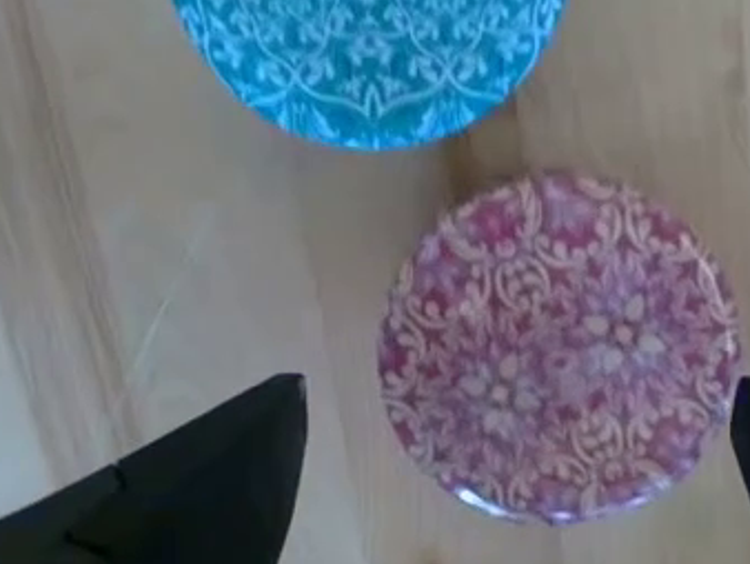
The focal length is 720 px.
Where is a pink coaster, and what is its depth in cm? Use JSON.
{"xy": [558, 343], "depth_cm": 11.6}
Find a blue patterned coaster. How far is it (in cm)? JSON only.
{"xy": [369, 1], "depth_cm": 10.3}
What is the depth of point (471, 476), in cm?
12.1
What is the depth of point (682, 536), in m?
0.17
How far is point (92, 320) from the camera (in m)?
0.16
